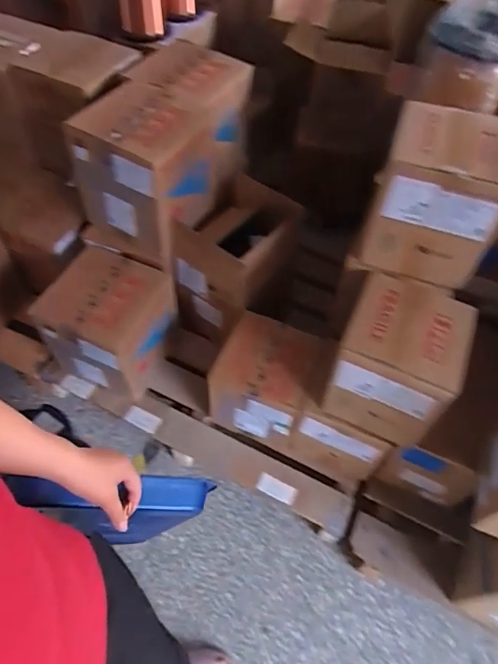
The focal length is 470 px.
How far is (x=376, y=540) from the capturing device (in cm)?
109.3

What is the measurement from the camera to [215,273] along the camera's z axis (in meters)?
1.074

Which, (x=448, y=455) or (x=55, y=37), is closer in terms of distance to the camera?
(x=448, y=455)

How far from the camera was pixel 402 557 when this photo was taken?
107.3 cm

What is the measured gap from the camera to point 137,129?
0.969m

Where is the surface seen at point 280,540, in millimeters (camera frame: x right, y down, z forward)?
(78, 507, 1181)

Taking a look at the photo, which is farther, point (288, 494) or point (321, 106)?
point (321, 106)

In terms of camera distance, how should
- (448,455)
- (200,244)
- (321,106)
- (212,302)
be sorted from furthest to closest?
(321,106)
(212,302)
(200,244)
(448,455)

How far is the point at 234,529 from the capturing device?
1193 mm

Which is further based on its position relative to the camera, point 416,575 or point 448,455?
point 416,575

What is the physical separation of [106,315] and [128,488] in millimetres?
533

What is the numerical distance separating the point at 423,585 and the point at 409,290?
669 millimetres

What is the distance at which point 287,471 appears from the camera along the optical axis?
114.8cm

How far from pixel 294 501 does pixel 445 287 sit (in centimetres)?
59.8

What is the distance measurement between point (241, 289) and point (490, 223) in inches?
20.37

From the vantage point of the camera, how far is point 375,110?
131.0 cm

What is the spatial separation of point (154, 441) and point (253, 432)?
25.9cm

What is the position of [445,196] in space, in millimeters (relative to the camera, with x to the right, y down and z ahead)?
(321, -222, 746)

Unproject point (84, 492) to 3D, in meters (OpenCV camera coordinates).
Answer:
(-0.188, 0.183, 0.551)

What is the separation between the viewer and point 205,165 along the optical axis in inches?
44.01

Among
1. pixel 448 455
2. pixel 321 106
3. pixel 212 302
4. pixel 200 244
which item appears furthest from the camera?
pixel 321 106

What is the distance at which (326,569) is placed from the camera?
1150mm

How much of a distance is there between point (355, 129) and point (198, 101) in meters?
0.576
